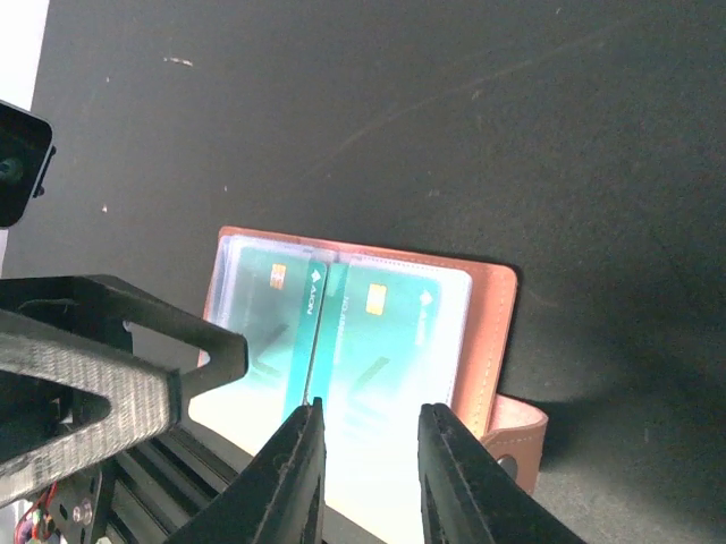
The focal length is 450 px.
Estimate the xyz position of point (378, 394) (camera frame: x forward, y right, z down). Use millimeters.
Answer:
(159, 7, 44)

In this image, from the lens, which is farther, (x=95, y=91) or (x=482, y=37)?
(x=95, y=91)

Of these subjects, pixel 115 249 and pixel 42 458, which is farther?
pixel 115 249

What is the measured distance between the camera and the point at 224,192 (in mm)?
247

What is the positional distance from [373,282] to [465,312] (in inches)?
1.50

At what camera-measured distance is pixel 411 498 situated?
0.147m

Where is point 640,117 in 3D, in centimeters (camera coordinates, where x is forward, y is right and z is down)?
(12.5, 8.0, -4.5)

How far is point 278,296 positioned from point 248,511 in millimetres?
144

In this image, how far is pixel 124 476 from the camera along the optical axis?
0.285 meters

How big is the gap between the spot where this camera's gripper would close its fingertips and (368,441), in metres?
0.070

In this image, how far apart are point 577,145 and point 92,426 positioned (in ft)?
0.516

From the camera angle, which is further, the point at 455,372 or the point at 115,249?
the point at 115,249

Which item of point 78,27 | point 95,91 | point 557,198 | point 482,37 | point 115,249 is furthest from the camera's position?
point 78,27

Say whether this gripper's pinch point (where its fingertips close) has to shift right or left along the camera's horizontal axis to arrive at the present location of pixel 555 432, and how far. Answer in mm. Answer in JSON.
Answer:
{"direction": "right", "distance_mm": 56}

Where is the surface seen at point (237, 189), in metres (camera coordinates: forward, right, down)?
(0.240, -0.065, -0.045)

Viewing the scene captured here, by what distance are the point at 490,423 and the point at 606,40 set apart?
12.3 cm

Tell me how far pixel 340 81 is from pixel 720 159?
14.5cm

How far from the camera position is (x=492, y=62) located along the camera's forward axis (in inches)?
6.08

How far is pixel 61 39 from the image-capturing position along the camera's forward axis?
450mm

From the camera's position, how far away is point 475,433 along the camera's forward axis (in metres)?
0.140

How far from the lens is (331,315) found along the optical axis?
17.6 cm

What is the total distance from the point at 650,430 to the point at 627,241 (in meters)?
0.051

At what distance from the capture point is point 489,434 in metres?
0.106

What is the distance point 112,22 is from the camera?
14.63 inches

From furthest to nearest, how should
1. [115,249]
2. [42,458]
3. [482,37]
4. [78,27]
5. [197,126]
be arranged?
[78,27] > [115,249] > [197,126] > [482,37] > [42,458]

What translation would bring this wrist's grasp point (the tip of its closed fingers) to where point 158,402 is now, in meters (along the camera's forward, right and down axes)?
(0.017, -0.054, 0.000)

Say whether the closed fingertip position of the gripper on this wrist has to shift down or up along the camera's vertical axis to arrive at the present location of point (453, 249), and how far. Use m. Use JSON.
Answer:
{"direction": "up", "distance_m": 0.042}
